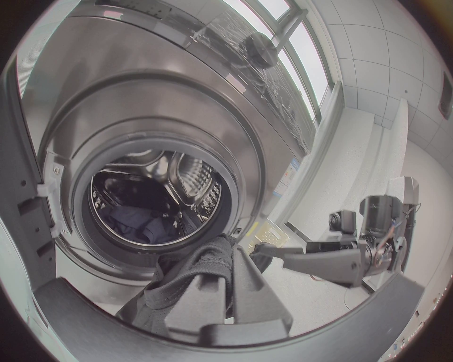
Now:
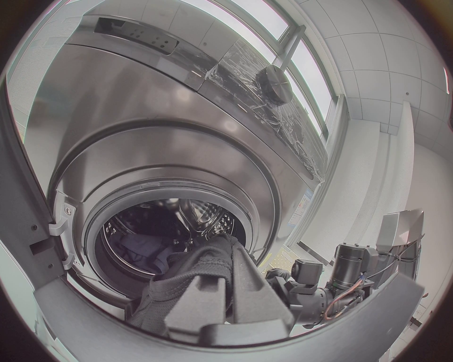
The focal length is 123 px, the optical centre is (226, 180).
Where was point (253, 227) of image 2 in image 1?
[239, 190]
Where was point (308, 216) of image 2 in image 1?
[296, 197]
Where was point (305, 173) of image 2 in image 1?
[291, 140]
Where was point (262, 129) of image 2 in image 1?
[248, 88]
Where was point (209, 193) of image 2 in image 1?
[194, 147]
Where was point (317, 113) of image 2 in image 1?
[312, 96]
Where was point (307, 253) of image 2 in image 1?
[294, 234]
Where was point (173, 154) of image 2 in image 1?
[160, 106]
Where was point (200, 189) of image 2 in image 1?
[185, 142]
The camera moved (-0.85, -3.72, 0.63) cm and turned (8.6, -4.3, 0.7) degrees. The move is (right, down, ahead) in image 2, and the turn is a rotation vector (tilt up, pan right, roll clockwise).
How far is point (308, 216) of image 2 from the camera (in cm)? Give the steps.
Same point in image 1: (296, 197)
Lens distortion: too large to triangulate
Depth ≈ 168.6 cm
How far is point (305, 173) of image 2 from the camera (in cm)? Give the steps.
Same point in image 1: (291, 140)
Lens distortion: too large to triangulate
Depth ≈ 24.4 cm
